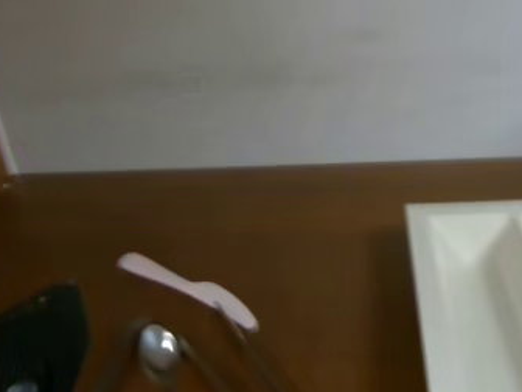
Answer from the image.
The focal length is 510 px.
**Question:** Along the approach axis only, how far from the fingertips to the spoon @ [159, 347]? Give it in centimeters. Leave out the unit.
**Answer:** 19.1

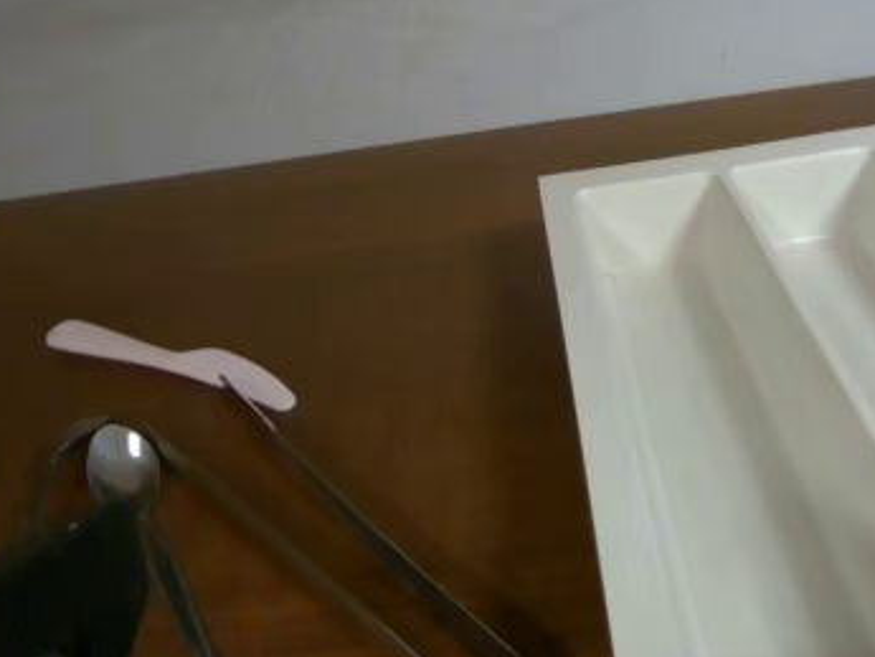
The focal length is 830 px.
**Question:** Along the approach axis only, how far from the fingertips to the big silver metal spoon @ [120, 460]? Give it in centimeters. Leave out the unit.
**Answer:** 19.7

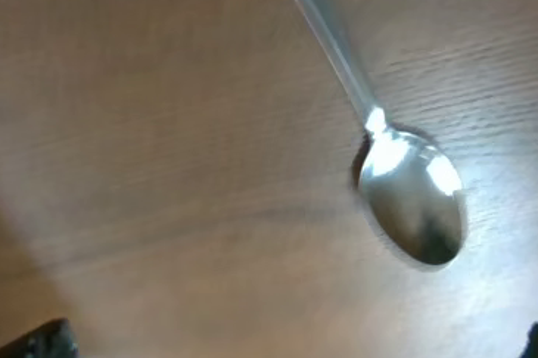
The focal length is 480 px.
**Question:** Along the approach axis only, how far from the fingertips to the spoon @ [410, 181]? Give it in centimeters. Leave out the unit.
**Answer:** 13.0

